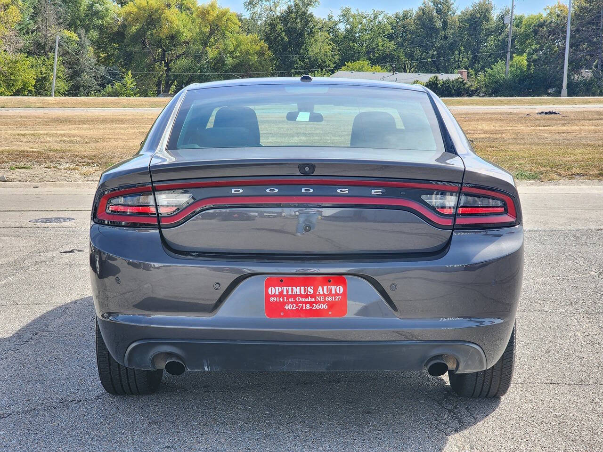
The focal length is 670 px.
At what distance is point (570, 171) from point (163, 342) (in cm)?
1277

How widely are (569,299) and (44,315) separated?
3960 millimetres

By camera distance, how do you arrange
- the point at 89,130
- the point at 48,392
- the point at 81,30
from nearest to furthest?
1. the point at 48,392
2. the point at 89,130
3. the point at 81,30

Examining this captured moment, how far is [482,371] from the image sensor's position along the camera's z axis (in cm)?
326

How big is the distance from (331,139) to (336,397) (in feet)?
4.40

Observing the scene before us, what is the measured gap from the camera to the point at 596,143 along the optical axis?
1894cm

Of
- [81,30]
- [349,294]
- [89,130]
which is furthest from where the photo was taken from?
[81,30]

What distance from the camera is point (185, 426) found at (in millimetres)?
3084

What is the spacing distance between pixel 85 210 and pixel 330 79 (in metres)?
6.17

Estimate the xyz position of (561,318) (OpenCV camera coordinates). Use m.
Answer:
(1.85, 0.66, 4.77)

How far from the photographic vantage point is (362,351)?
2746mm

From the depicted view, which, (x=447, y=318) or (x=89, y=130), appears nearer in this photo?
(x=447, y=318)

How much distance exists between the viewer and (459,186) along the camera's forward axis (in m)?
2.79

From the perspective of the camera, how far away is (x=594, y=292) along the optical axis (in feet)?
17.7

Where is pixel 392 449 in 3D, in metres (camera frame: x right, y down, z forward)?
(0.39, 0.96, 2.86)

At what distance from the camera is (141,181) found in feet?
9.23

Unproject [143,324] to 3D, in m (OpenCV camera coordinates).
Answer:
(-0.66, 0.41, 2.78)

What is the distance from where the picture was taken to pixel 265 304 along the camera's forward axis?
270cm

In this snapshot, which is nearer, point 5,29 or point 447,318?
point 447,318

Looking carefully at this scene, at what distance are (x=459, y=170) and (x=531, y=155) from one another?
48.0ft

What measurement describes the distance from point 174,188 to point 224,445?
113 centimetres

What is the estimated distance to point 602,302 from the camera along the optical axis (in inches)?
201

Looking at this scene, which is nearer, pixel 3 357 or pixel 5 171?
pixel 3 357
